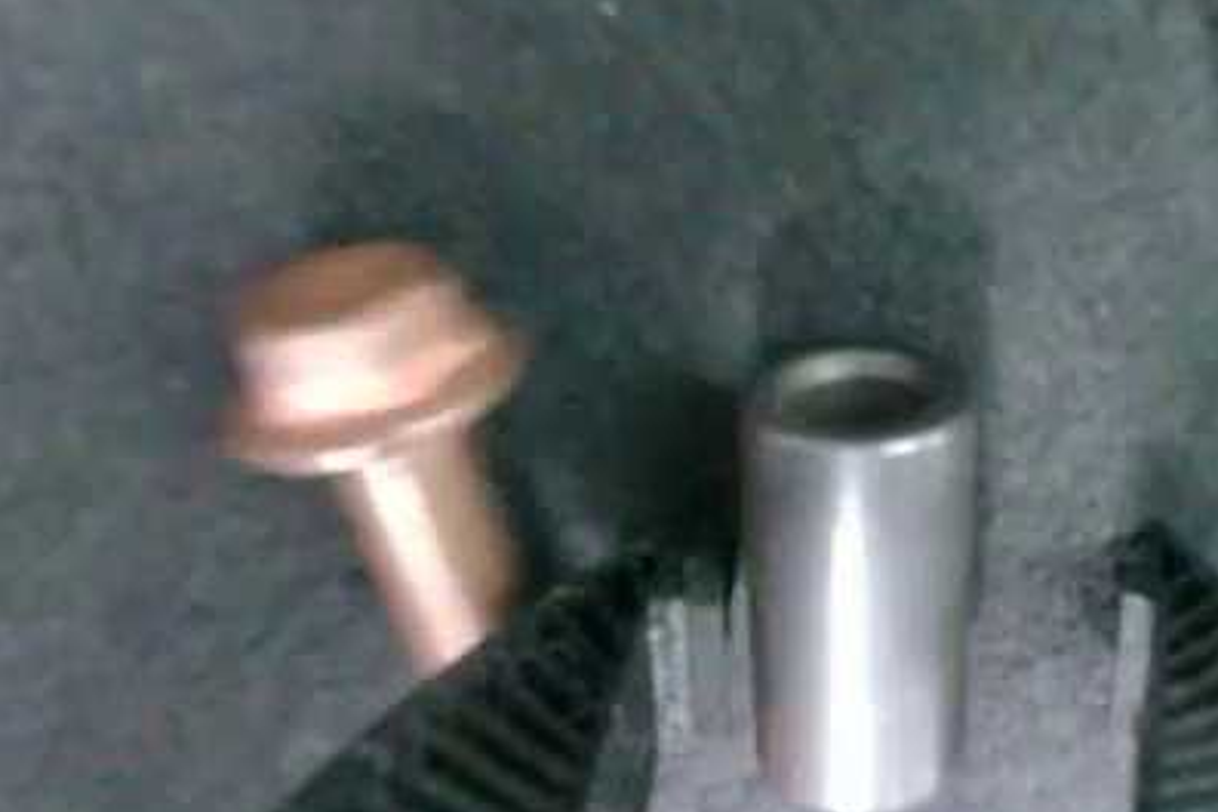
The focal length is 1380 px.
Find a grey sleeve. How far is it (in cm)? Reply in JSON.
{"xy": [859, 579], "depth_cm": 10.5}
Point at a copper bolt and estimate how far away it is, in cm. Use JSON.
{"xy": [386, 395], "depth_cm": 10.5}
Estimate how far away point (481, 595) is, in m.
0.116
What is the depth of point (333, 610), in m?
0.119
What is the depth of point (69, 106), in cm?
9.8
